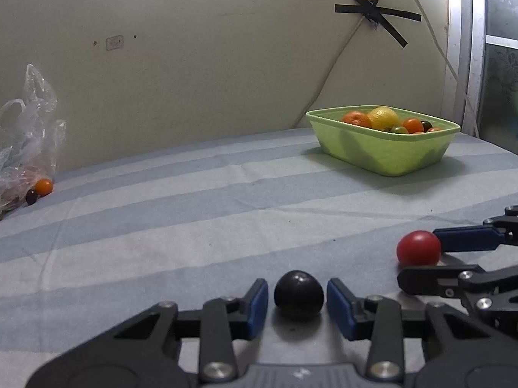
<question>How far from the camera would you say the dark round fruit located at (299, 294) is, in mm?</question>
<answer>About 141 mm.</answer>
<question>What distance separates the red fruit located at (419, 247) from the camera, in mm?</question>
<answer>About 168 mm.</answer>
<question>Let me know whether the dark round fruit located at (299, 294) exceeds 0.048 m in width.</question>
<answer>No.</answer>
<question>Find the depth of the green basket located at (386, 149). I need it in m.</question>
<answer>About 0.278 m.</answer>
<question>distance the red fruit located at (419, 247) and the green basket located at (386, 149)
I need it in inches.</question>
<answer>About 5.6 in.</answer>
